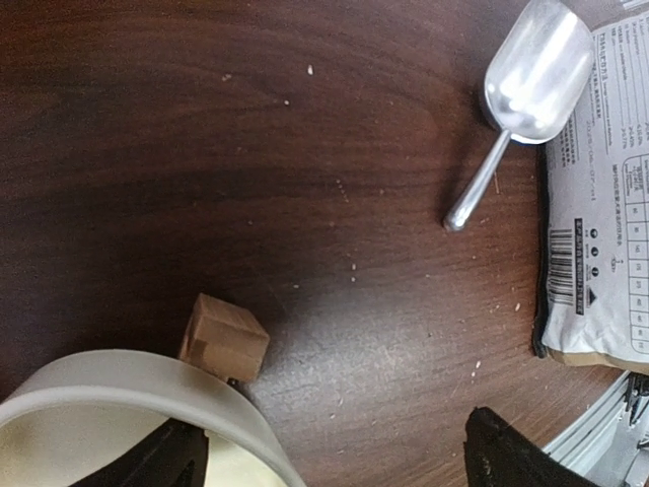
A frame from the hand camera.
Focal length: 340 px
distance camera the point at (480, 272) 19.1 centimetres
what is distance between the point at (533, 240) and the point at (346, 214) 15.2 centimetres
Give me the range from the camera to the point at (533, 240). 21.7 centimetres
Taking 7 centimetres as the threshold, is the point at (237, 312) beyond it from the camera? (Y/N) Y
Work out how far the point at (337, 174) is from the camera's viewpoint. 15.0 centimetres
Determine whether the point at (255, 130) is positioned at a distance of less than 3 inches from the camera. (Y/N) N
